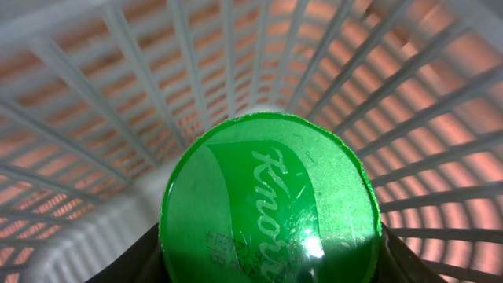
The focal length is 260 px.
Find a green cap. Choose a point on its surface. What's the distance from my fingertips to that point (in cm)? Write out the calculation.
Where the fingertips would meet: at (250, 232), depth ~ 9.5 cm
Green cap: at (271, 219), depth ~ 7.3 cm
Forward = object depth - fingertip depth = 7.3 - 9.5 = -2.2 cm
Right of the fingertips ~ 0.6 cm
Down from the fingertips ~ -1.2 cm
Straight-line distance = sqrt(forward**2 + right**2 + down**2) = sqrt((-2.2)**2 + 0.6**2 + (-1.2)**2) = 2.6 cm
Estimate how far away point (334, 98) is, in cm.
26.4
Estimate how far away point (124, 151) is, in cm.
23.5
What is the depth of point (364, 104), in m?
0.236
